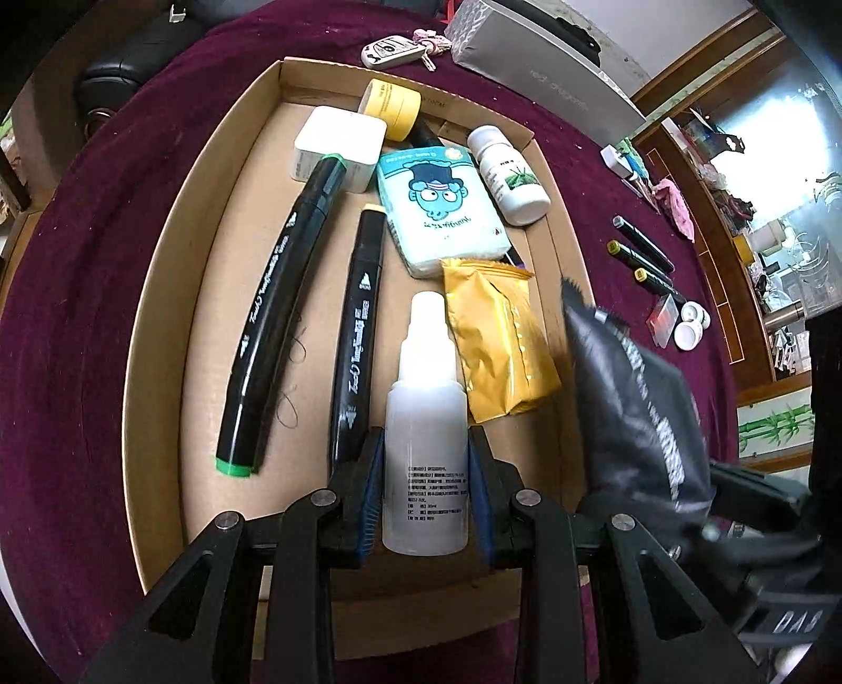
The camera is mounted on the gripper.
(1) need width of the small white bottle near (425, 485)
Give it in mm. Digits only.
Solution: 28
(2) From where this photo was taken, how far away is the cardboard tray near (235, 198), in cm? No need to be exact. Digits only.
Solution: 13
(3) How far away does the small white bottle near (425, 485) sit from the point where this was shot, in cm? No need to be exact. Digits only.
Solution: 10
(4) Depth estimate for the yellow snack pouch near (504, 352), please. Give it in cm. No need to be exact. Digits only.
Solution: 13
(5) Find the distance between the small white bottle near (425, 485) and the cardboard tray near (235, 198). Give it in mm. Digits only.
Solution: 159
